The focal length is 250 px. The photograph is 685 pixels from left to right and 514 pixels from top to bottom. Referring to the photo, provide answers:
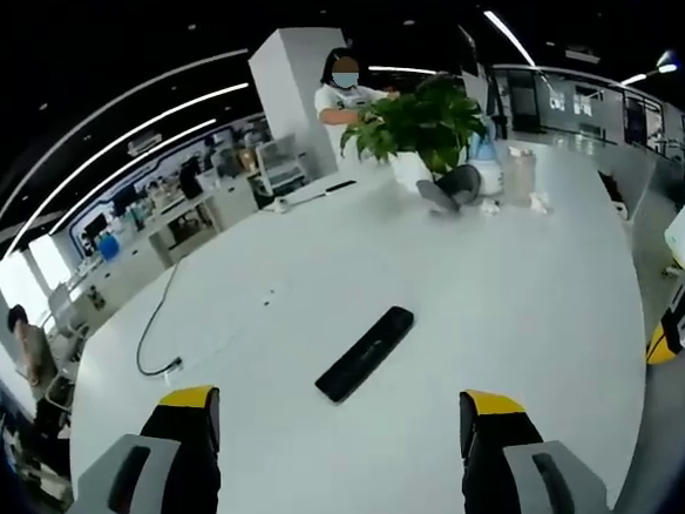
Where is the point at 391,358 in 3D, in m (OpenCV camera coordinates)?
(0.058, 0.120, 0.273)

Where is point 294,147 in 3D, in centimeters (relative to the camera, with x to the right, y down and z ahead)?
(-57.2, -132.8, 275.6)

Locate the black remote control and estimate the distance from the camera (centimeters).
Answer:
[366,352], 28.1 centimeters

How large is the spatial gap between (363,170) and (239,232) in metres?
0.575

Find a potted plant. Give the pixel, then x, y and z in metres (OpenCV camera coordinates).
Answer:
[416, 124], at (0.171, -0.308, 0.500)

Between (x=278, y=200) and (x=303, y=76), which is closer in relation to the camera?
(x=278, y=200)

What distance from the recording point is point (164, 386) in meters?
0.307

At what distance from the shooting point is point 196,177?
8.887ft

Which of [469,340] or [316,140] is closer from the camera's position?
[469,340]

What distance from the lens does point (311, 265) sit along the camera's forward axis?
49.8 centimetres

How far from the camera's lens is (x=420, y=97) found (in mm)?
494

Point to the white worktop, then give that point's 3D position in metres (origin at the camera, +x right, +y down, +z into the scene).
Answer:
(543, 306), at (0.272, 0.063, 0.249)

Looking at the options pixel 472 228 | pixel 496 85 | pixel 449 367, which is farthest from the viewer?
pixel 496 85

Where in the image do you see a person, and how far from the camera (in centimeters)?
(340, 97), 120.4 centimeters

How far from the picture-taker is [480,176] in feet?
1.715

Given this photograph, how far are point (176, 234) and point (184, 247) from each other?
0.320 metres

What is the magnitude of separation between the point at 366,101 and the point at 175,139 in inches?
169.95

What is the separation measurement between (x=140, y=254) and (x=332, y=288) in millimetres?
2383

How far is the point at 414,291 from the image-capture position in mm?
357

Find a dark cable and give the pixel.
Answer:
(140, 344)

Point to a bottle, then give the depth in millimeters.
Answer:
(486, 168), 512 millimeters

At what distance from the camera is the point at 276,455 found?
0.196m

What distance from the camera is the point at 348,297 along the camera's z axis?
15.25 inches
